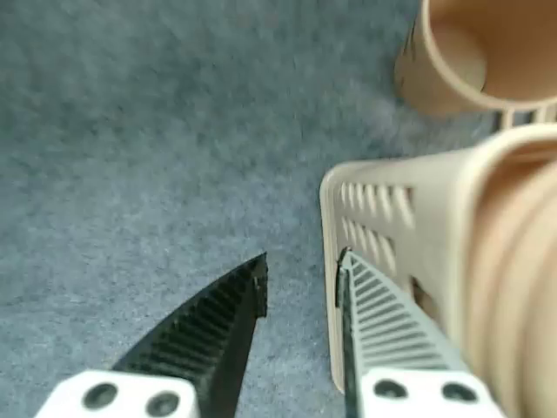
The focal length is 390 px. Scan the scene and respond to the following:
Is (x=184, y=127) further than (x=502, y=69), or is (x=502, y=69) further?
(x=184, y=127)

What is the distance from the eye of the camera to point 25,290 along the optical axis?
0.824ft

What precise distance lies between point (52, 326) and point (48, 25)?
7.44 inches

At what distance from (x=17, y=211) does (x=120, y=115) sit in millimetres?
89

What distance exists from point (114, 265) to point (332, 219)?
139 mm

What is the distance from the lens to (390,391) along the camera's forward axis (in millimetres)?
75

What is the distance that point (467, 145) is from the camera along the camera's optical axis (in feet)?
0.78

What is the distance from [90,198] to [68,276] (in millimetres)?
52

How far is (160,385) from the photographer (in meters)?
0.07

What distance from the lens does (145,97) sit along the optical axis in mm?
244

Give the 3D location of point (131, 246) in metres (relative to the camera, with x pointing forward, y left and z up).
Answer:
(0.248, 0.091, -0.024)

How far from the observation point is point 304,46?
9.43 inches

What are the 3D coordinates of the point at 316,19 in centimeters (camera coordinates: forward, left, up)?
(23.9, -2.4, 11.4)

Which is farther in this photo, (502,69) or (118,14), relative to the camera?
(118,14)

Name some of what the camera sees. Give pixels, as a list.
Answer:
- basket [383, 218]

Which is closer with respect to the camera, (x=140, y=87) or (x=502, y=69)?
(x=502, y=69)

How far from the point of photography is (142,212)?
0.808ft

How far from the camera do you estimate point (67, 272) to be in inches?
9.82
